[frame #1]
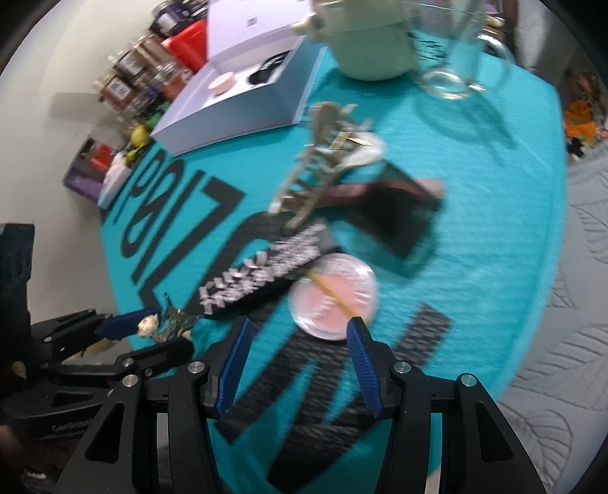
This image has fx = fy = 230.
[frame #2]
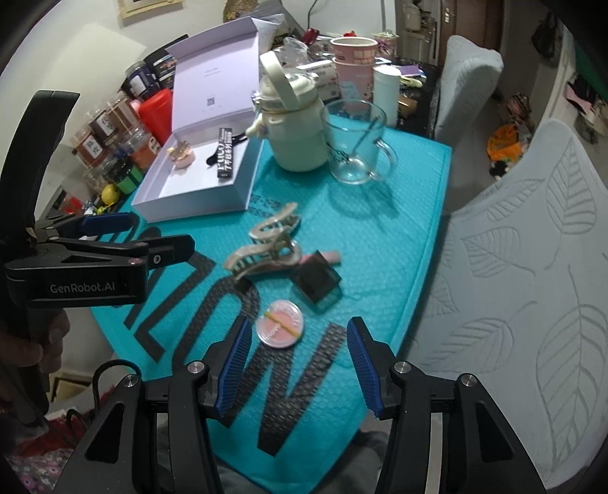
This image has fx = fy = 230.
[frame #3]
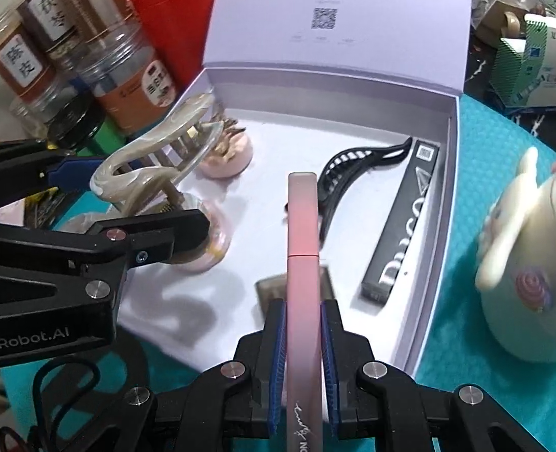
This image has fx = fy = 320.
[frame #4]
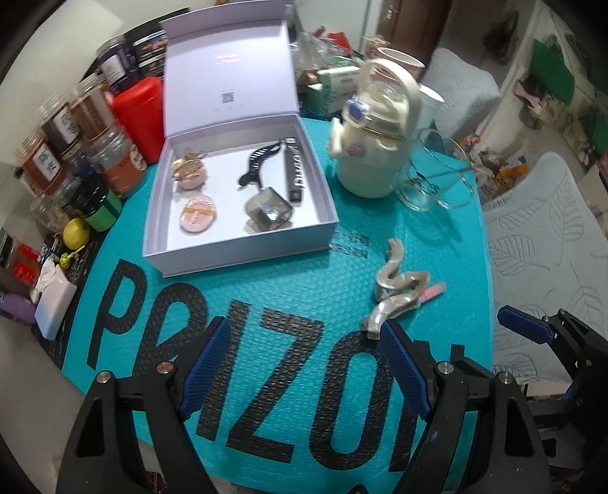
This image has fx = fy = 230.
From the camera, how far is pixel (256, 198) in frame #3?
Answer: Roughly 251 mm.
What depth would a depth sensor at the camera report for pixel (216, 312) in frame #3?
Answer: Roughly 218 mm.
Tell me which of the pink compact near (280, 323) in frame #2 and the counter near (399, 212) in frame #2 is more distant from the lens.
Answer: The counter.
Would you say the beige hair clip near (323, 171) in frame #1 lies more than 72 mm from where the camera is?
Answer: Yes.
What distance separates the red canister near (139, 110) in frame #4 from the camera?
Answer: Roughly 250 mm.
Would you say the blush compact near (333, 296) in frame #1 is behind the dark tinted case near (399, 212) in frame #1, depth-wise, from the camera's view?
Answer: Yes.
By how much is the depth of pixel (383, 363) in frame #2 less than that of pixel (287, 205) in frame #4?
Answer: 198 mm.
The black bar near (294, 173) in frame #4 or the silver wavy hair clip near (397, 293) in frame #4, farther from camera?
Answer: The black bar.
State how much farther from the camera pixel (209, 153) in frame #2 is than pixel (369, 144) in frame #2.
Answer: Roughly 183 mm.
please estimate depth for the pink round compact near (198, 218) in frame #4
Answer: Roughly 290 mm.
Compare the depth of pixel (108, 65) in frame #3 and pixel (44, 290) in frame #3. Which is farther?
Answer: Pixel (108, 65) in frame #3.
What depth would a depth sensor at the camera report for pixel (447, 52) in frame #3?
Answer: Roughly 177 mm.
